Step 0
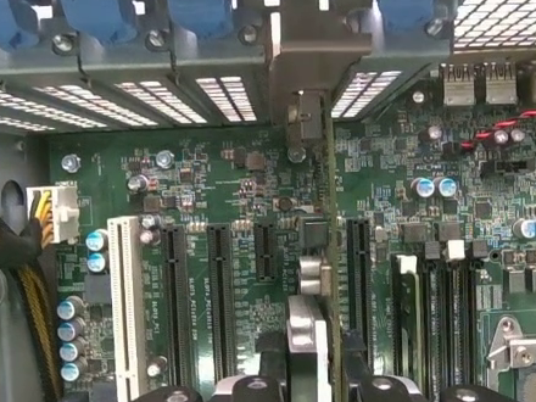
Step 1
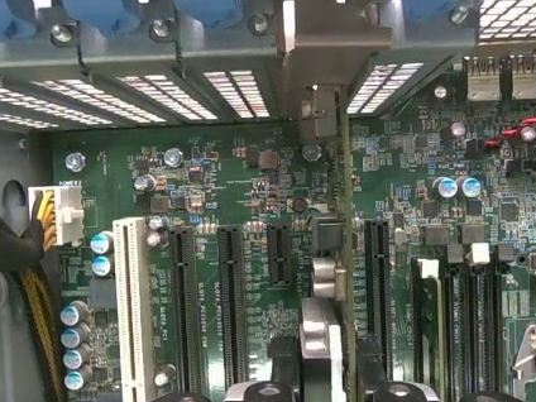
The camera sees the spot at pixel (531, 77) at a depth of 189 millimetres.
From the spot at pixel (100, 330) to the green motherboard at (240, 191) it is 85 millimetres.
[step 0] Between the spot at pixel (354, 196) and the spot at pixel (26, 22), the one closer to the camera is the spot at pixel (26, 22).
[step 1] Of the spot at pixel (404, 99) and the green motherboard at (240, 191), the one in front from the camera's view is the spot at pixel (404, 99).
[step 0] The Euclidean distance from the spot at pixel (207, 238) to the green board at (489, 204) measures 127 millimetres.
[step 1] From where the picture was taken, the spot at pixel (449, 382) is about 208 millimetres away.
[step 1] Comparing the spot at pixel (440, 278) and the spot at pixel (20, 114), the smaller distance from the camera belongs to the spot at pixel (20, 114).
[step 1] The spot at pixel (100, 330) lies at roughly 218 millimetres from the camera.
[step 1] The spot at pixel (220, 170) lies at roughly 213 millimetres from the camera.
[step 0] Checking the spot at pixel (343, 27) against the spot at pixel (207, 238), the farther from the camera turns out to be the spot at pixel (207, 238).
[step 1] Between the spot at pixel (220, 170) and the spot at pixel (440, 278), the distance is 102 millimetres.
